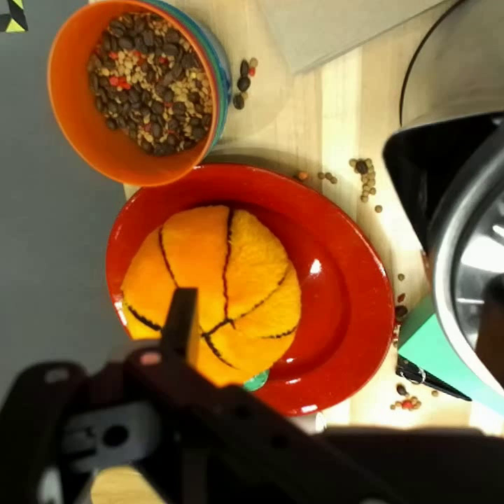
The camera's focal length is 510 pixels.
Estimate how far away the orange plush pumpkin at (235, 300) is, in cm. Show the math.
True size ≈ 13.2 cm
Opposite edges: (140, 247), (294, 333)
Size in pixels = √((294 − 140)² + (333 − 247)²) = 176 px
Distance from the camera = focal length × true size / size in pixels = 510 × 13.2 / 176 = 38.2 cm
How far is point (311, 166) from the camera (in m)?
0.395
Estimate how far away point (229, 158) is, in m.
0.413
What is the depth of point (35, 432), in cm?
8.9
